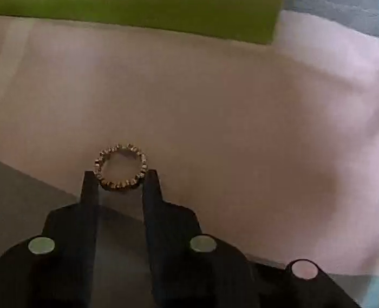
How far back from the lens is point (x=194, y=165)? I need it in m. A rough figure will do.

0.14 metres

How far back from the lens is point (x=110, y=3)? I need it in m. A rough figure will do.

0.15 metres

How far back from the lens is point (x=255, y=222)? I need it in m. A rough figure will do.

0.13 metres

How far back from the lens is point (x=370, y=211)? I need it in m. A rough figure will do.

0.13 metres

